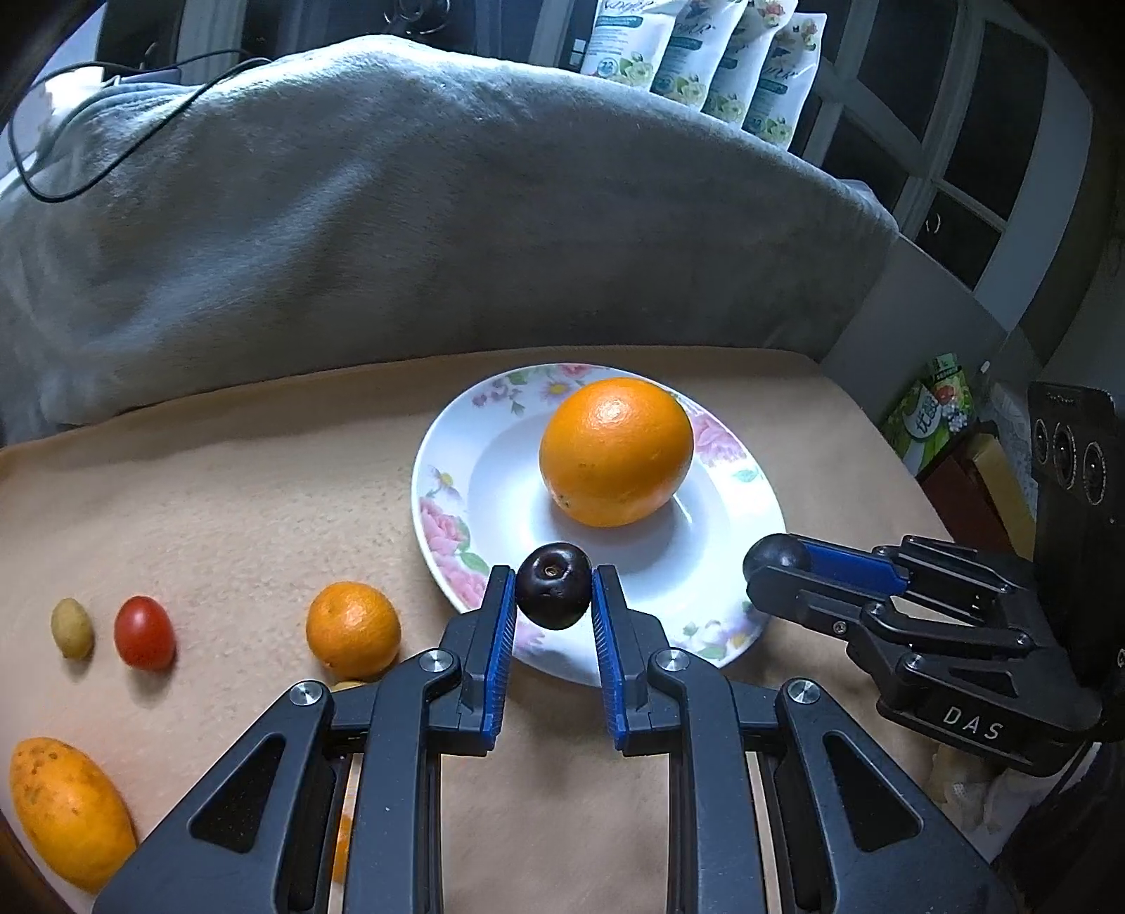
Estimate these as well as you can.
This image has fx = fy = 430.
Q1. If a gripper is opened to exactly fit the large orange @ (617, 449) and then used on the dark plum, would the opening be too narrow or too wide?
A1. too wide

Q2. Which side border of the image, right or left, has more space between it and the small mandarin @ (351, 631)?
A2. right

Q3. To get the dark plum sharp after focusing on the large orange @ (617, 449), would the focus have to move farther out?
A3. no

Q4. Which would use up more space in a suitcase: the large orange @ (617, 449) or the dark plum?
A4. the large orange

Q5. When swapping the small mandarin @ (351, 631) and the large orange @ (617, 449), which object travels toward the right of the frame: the small mandarin @ (351, 631) or the large orange @ (617, 449)?
A5. the small mandarin

Q6. Does `assert z(the large orange @ (617, 449)) <= z(the dark plum)` pass, with z the distance along the camera's optical axis?
A6. no

